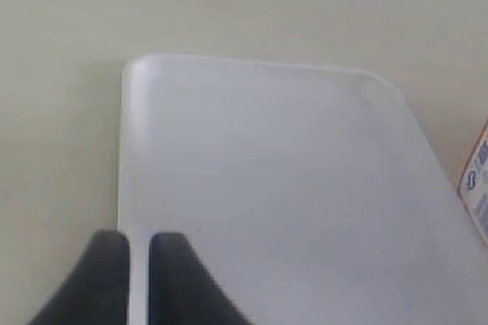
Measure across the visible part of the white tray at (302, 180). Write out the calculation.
True span: about 20.1 cm
Opposite edges: (117, 211), (477, 235)
Span in pixels = sqrt((477 - 117)^2 + (235 - 211)^2) = 361 px
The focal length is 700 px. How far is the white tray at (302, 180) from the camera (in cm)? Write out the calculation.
Distance = focal length * true span / span in pixels = 700 * 20.1 / 361 = 39.0 cm
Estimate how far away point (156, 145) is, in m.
0.434
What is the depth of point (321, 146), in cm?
44.9
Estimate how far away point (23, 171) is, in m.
0.407
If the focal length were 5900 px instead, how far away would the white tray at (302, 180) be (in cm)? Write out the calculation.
Distance = focal length * true span / span in pixels = 5900 * 20.1 / 361 = 328.5 cm
